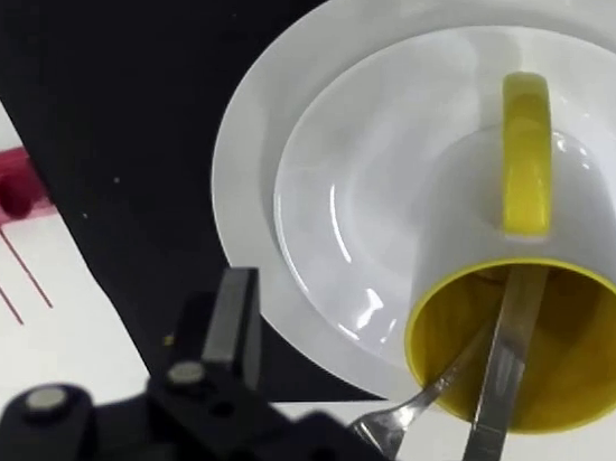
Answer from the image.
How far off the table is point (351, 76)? 2.8 centimetres
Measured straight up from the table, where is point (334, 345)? 2.3 centimetres
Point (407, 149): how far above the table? 1.7 centimetres
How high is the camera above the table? 31.1 centimetres
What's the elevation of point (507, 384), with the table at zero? 10.4 centimetres
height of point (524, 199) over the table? 9.8 centimetres
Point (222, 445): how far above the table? 25.2 centimetres
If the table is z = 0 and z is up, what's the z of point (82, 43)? 0.0 centimetres
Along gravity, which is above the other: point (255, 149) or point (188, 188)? point (255, 149)
